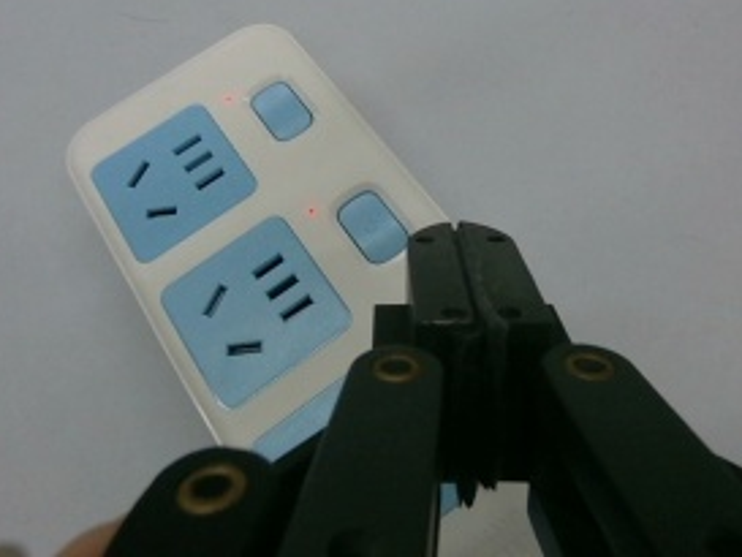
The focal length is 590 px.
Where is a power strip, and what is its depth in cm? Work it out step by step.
Position in the image: (256, 205)
Edges: (145, 312), (396, 159)
Apparent size = sqrt((396 - 145)^2 + (312 - 159)^2) = 294 px
True size ≈ 6.9 cm
Distance = focal length * true size / apparent size = 590 * 6.9 / 294 = 13.8 cm
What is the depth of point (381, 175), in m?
0.14
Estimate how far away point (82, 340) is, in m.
0.17
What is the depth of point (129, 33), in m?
0.21
